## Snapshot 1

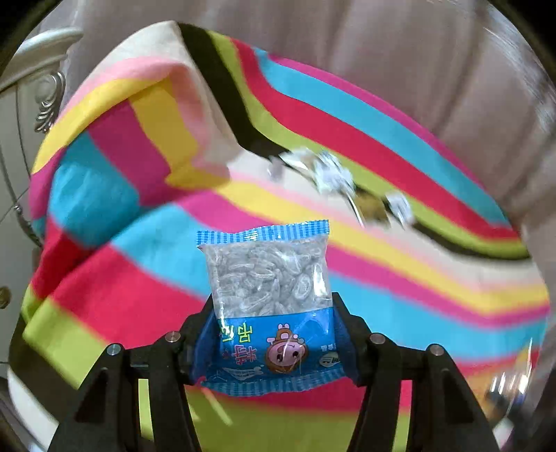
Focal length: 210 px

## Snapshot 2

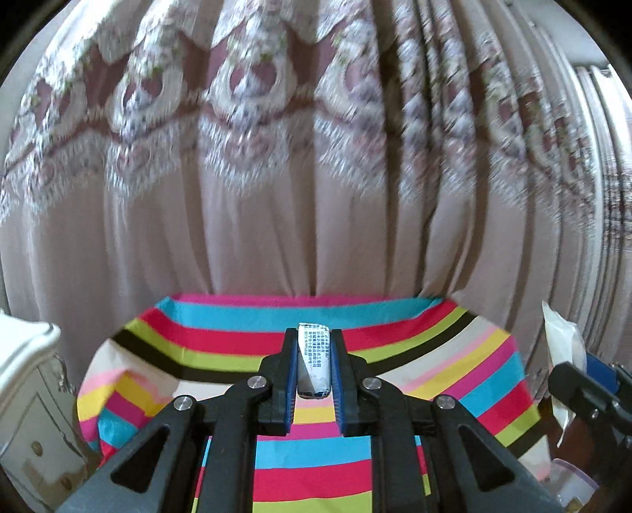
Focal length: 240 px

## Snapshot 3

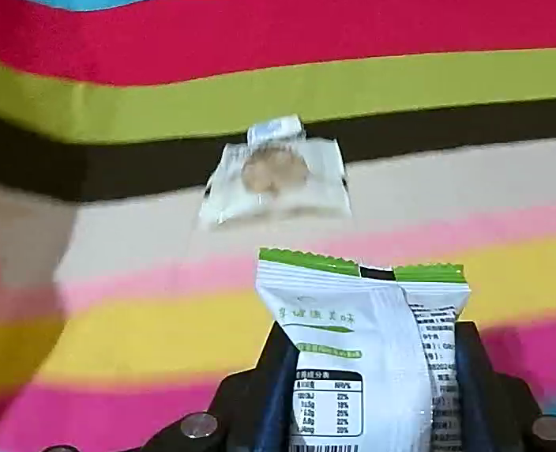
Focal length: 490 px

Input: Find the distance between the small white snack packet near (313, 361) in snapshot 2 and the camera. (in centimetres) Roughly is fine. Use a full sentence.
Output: The camera is separated from the small white snack packet near (313, 361) in snapshot 2 by 11 cm.
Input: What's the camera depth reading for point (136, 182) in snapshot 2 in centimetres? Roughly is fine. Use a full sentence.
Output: The range from the camera to point (136, 182) in snapshot 2 is 43 cm.
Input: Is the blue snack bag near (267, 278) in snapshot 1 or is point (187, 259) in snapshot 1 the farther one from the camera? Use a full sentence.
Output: Between the blue snack bag near (267, 278) in snapshot 1 and point (187, 259) in snapshot 1, the more distant from the lens is point (187, 259) in snapshot 1.
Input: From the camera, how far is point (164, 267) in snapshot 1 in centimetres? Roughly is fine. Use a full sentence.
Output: Along the camera's viewing axis, point (164, 267) in snapshot 1 is 16 cm out.
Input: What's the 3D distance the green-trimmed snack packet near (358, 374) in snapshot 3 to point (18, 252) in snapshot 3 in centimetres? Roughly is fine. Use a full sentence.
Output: A string stretched from the green-trimmed snack packet near (358, 374) in snapshot 3 to point (18, 252) in snapshot 3 would measure 23 cm.
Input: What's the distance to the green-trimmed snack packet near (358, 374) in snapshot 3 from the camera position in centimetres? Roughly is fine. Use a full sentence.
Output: In camera coordinates, the green-trimmed snack packet near (358, 374) in snapshot 3 has a depth of 10 cm.
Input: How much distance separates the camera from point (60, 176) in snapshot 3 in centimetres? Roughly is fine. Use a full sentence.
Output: Seen from the camera, point (60, 176) in snapshot 3 lies at a depth of 30 cm.
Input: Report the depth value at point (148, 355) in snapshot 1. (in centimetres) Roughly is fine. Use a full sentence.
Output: From where the picture was taken, point (148, 355) in snapshot 1 is about 7 cm away.
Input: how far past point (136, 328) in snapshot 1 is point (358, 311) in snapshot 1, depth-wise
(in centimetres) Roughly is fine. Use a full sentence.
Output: Point (358, 311) in snapshot 1 is more remote from the camera than point (136, 328) in snapshot 1 by 7 cm.
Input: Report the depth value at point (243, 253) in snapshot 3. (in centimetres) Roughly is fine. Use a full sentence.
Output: Point (243, 253) in snapshot 3 appears at a camera distance of 26 cm.
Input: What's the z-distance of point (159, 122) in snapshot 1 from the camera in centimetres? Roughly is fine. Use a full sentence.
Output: The camera sees point (159, 122) in snapshot 1 at a depth of 16 cm.
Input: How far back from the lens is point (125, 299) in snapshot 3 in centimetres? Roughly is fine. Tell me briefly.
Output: The scene depth at point (125, 299) in snapshot 3 is 25 cm.
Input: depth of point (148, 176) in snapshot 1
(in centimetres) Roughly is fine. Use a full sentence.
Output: The camera is separated from point (148, 176) in snapshot 1 by 18 cm.
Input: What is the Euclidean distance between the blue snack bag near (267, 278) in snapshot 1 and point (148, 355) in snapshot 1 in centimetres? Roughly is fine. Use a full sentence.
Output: The blue snack bag near (267, 278) in snapshot 1 and point (148, 355) in snapshot 1 are 7 cm apart.
